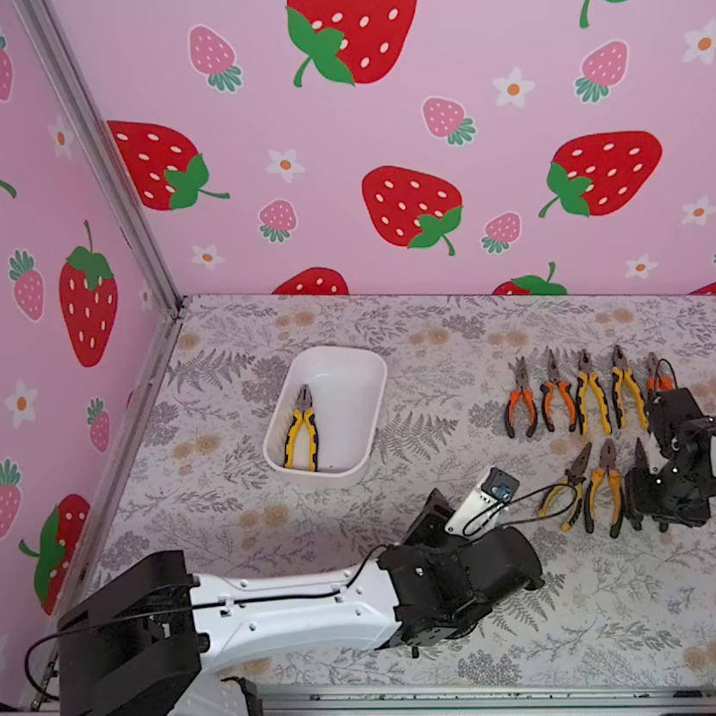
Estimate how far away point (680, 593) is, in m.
0.88
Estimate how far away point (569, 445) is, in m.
1.03
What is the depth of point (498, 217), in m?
1.14
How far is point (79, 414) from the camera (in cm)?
98.7
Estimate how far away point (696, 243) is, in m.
1.18
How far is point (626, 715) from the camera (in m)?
0.79
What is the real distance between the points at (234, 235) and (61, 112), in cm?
32.3
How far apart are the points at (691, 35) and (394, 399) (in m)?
0.71
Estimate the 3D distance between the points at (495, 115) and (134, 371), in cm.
79.1
